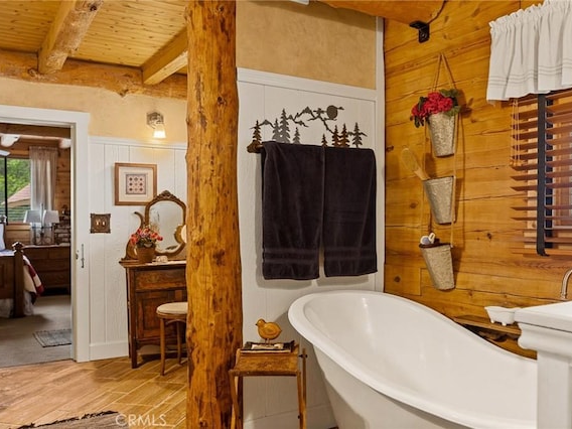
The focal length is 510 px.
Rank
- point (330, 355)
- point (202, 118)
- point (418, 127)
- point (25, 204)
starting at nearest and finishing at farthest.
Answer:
point (330, 355)
point (202, 118)
point (418, 127)
point (25, 204)

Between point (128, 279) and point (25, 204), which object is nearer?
point (128, 279)

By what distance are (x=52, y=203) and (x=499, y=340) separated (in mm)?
8073

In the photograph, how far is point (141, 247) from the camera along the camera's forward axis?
4.61m

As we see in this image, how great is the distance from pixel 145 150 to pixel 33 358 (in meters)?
2.13

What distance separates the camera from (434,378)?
2.59 meters

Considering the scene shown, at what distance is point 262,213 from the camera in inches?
114

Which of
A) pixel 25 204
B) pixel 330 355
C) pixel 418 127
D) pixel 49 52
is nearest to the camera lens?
pixel 330 355

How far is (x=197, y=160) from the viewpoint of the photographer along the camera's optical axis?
2.59m

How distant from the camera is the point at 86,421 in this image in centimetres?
319

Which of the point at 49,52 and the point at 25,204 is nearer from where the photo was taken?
the point at 49,52

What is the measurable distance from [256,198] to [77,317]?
8.33 feet

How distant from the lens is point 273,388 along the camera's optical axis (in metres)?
2.98

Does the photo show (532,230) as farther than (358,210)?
No

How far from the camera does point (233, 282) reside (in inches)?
104

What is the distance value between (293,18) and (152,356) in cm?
323

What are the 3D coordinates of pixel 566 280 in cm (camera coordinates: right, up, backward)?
(112, -26, -203)

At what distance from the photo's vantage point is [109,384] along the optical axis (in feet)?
13.0

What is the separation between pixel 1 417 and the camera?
3296mm

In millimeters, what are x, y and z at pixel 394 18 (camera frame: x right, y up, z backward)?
(653, 1181, -3088)

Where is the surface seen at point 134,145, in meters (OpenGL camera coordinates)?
(-1.44, 0.66, -4.93)

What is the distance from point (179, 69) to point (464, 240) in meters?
3.31

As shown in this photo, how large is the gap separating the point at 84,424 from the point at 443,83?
116 inches
